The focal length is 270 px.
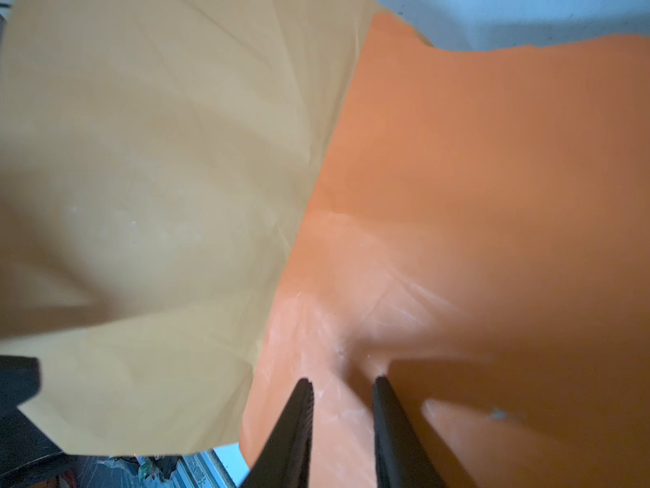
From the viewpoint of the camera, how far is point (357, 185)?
10.3cm

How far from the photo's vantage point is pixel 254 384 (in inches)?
5.83

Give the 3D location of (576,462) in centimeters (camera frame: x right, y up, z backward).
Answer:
(6.9, -5.6, -7.1)

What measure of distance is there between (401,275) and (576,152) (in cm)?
6.0

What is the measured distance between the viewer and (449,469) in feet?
0.279

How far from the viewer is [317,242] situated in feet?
0.390

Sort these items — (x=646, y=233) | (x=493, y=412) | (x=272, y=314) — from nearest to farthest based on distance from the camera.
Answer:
(x=646, y=233), (x=493, y=412), (x=272, y=314)

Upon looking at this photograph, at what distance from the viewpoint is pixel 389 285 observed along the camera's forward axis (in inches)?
4.06

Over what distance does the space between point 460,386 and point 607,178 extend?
0.227ft

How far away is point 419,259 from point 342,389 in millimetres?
58

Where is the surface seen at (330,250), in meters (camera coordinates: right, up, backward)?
(0.003, -0.003, -0.116)

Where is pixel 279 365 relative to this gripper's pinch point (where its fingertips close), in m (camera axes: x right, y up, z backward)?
(-0.028, -0.008, -0.043)

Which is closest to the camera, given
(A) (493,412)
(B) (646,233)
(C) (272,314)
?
(B) (646,233)

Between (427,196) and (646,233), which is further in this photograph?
(427,196)

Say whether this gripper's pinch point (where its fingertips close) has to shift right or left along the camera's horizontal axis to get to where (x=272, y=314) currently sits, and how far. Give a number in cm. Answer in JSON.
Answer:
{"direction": "left", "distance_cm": 3.1}

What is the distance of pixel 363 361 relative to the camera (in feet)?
0.356

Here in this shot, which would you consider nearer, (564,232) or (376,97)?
(564,232)

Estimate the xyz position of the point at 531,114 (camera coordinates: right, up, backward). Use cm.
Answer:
(5.8, 3.4, -7.2)

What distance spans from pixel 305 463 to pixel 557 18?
0.178 meters

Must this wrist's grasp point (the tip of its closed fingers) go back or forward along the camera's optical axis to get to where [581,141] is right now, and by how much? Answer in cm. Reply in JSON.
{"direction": "back", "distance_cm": 3.1}

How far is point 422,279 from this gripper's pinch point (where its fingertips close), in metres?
0.047

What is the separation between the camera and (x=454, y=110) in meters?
0.085

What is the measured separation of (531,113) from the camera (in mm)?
72

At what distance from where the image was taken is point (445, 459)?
0.282 ft

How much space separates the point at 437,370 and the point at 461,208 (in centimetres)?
5.3

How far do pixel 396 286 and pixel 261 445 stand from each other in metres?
0.098

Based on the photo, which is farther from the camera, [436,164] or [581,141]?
[436,164]
